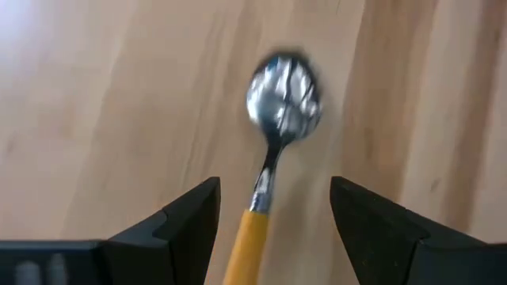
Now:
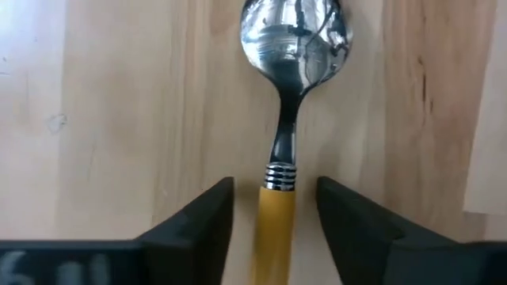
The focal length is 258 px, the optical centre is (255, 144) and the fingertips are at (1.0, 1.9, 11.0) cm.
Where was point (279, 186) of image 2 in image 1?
[258, 209]
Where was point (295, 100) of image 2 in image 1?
[279, 145]
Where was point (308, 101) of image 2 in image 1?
[287, 152]
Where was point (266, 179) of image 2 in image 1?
[249, 203]
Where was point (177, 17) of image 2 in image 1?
[200, 76]
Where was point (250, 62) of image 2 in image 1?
[249, 113]
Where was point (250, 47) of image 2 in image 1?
[251, 103]
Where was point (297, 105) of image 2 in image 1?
[280, 149]
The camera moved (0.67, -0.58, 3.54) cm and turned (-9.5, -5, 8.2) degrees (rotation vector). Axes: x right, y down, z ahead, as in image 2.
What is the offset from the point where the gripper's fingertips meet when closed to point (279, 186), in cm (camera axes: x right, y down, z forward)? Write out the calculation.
Same point in image 1: (258, 209)
Lens distortion: small
Without the rotation = (258, 209) rotated by (9.5, 5, -8.2) degrees = (286, 163)
Disparity in y = 163 - 186 = -23 px
Pixels from centre = 163 - 144 = 19 px
Depth = (focal length · move down - pixels from centre · move ahead) / disparity = (258 · (-0.58) - 19 · 3.54) / (-23) = (-149.64 - 67.26) / (-23) = -216.9 / (-23) = 9.4 cm
Right of the camera = (x - centre x) · depth / focal length = (279 - 255) · 9.4 / 258 = 0.9 cm
Down from the camera = (y - centre y) · depth / focal length = (186 - 144) · 9.4 / 258 = 1.5 cm
Offset = (right, down, depth) - fingertips = (0.9, 1.5, 9.4) - (1.0, 1.9, 11.0) = (-0.1, -0.4, -1.6) cm
If I closed now, would that point be between the fingertips? yes
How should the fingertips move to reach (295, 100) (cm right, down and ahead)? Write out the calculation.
Same point in image 1: (279, 145)
Lens distortion: small
Without the rotation = (279, 145) rotated by (9.5, 5, -8.2) degrees = (299, 97)
Disparity in x = 299 - 295 = 4 px, too small to triangulate
Estimated depth ≈ 9.4 cm
Right of the camera = (x - centre x) · depth / focal length = (295 - 255) · 9.4 / 258 = 1.5 cm
Down from the camera = (y - centre y) · depth / focal length = (100 - 144) · 9.4 / 258 = -1.6 cm
Offset = (right, down, depth) - fingertips = (1.5, -1.6, 9.4) - (1.0, 1.9, 11.0) = (0.5, -3.5, -1.6) cm
If I closed now, would that point be between the fingertips? no
